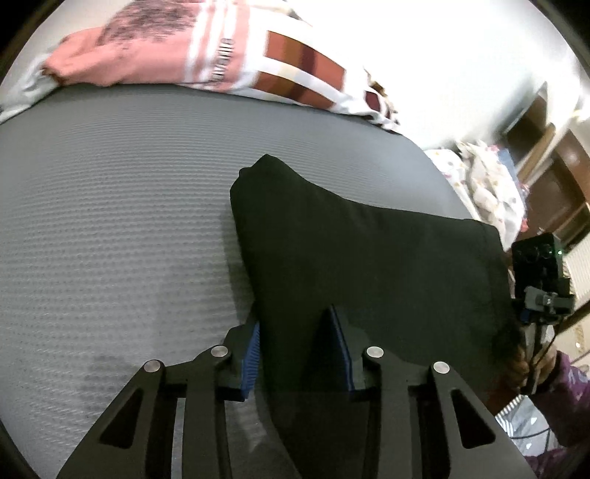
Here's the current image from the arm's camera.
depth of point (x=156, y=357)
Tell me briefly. The distance from the camera to point (x=156, y=357) is 9.3 centimetres.
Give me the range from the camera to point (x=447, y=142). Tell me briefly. Looking through the camera, point (x=447, y=142) is about 79.6 centimetres away.
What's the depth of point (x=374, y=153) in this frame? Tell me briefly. Measured from the camera, point (x=374, y=153) is 35.0 centimetres away.
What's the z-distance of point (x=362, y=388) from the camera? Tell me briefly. The estimated depth of point (x=362, y=388) from the camera is 6.4 centimetres.
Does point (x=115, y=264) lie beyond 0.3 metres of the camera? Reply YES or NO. NO
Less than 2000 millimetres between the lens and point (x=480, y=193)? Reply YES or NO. YES
